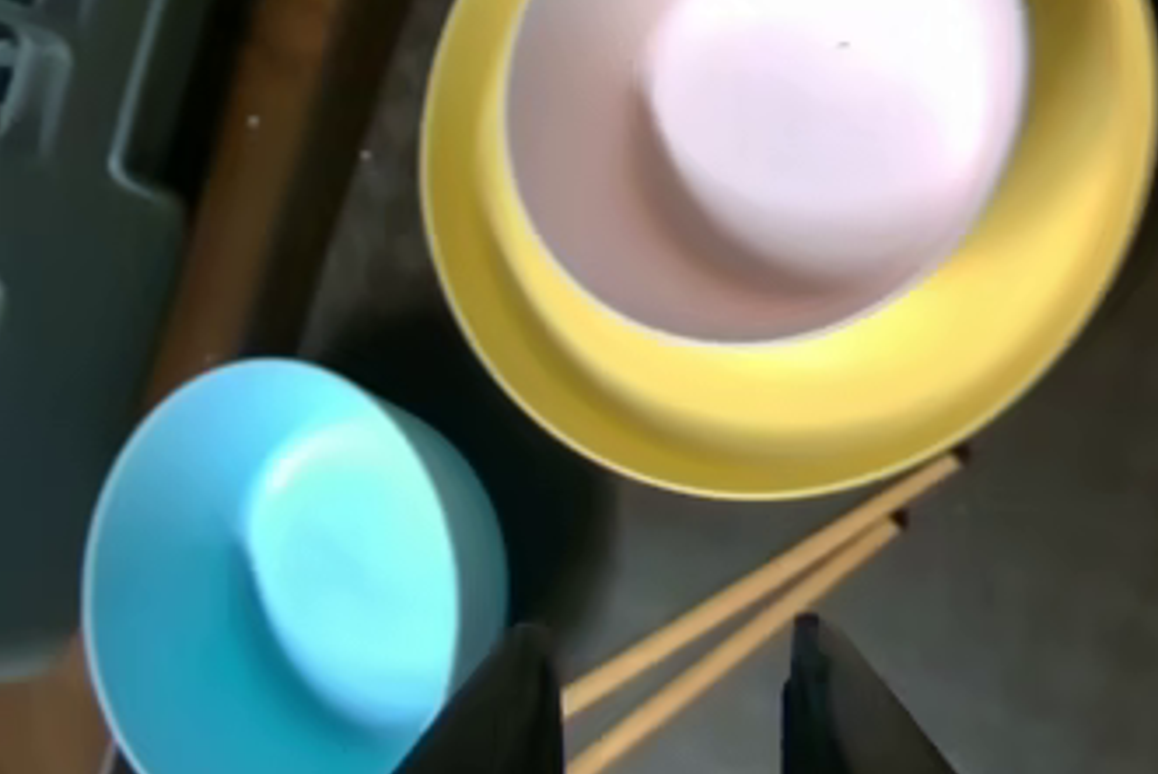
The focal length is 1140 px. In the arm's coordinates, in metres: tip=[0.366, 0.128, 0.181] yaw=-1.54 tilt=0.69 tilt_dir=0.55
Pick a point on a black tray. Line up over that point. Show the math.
Black tray: pixel (1128, 614)
Going straight down, the gripper lands at: (952, 565)
Offset right in the picture ≈ 0.039 m
Offset up in the picture ≈ -0.009 m
Picture right, in the arm's axes = (cos(yaw), sin(yaw)) = (cos(-1.54), sin(-1.54)) = (0.031, -1.000)
Picture up, in the arm's axes = (-sin(yaw), cos(yaw)) = (1.000, 0.031)
Move = offset right × picture right + offset up × picture up = 0.039 × (0.031, -1.000) + (-0.009) × (1.000, 0.031) = (-0.008, -0.039) m
Goal = tip + move = (0.366, 0.128) + (-0.008, -0.039) = (0.358, 0.089) m
Length of the move = √((-0.008)² + (-0.039)²) = 0.040 m
Already lined up (within 0.02 m)? 0.040 ≥ 0.02, so no
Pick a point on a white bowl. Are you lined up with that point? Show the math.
White bowl: pixel (771, 54)
Going straight down, the gripper lands at: (952, 565)
Offset right in the picture ≈ -0.040 m
Offset up in the picture ≈ 0.129 m
Picture right, in the arm's axes = (cos(yaw), sin(yaw)) = (cos(-1.54), sin(-1.54)) = (0.031, -1.000)
Picture up, in the arm's axes = (-sin(yaw), cos(yaw)) = (1.000, 0.031)
Move = offset right × picture right + offset up × picture up = -0.040 × (0.031, -1.000) + 0.129 × (1.000, 0.031) = (0.128, 0.044) m
Goal = tip + move = (0.366, 0.128) + (0.128, 0.044) = (0.494, 0.172) m
Length of the move = √(0.128² + 0.044²) = 0.135 m
Lined up (within 0.02 m)? 0.135 ≥ 0.02, so no
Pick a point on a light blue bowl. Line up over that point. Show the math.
Light blue bowl: pixel (295, 583)
Going straight down, the gripper lands at: (952, 565)
Offset right in the picture ≈ -0.189 m
Offset up in the picture ≈ -0.011 m
Picture right, in the arm's axes = (cos(yaw), sin(yaw)) = (cos(-1.54), sin(-1.54)) = (0.031, -1.000)
Picture up, in the arm's axes = (-sin(yaw), cos(yaw)) = (1.000, 0.031)
Move = offset right × picture right + offset up × picture up = -0.189 × (0.031, -1.000) + (-0.011) × (1.000, 0.031) = (-0.017, 0.189) m
Goal = tip + move = (0.366, 0.128) + (-0.017, 0.189) = (0.349, 0.317) m
Length of the move = √((-0.017)² + 0.189²) = 0.190 m
Already lined up (within 0.02 m)? 0.190 ≥ 0.02, so no
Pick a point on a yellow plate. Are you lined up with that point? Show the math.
Yellow plate: pixel (764, 422)
Going straight down, the gripper lands at: (952, 565)
Offset right in the picture ≈ -0.044 m
Offset up in the picture ≈ 0.034 m
Picture right, in the arm's axes = (cos(yaw), sin(yaw)) = (cos(-1.54), sin(-1.54)) = (0.031, -1.000)
Picture up, in the arm's axes = (-sin(yaw), cos(yaw)) = (1.000, 0.031)
Move = offset right × picture right + offset up × picture up = -0.044 × (0.031, -1.000) + 0.034 × (1.000, 0.031) = (0.033, 0.045) m
Goal = tip + move = (0.366, 0.128) + (0.033, 0.045) = (0.399, 0.173) m
Length of the move = √(0.033² + 0.045²) = 0.056 m
Lined up (within 0.02 m)? 0.056 ≥ 0.02, so no
